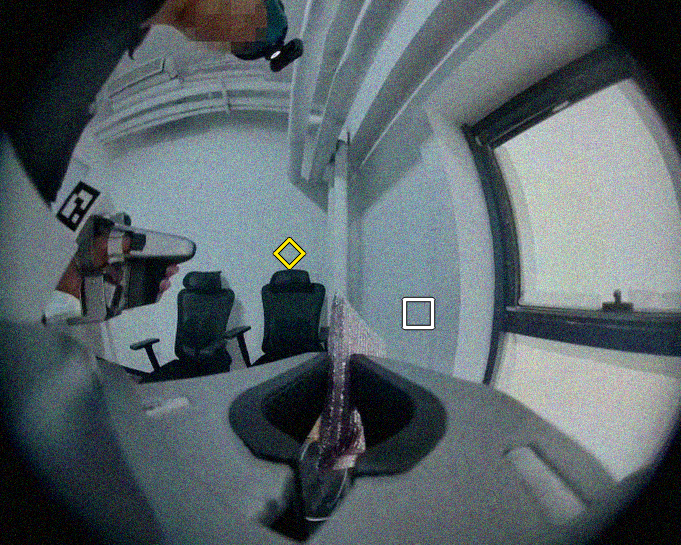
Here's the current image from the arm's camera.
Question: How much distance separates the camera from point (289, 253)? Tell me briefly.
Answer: About 1374mm from the camera.

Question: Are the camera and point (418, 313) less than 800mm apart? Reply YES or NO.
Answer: YES

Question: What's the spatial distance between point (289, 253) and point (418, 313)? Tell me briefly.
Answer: About 1145mm.

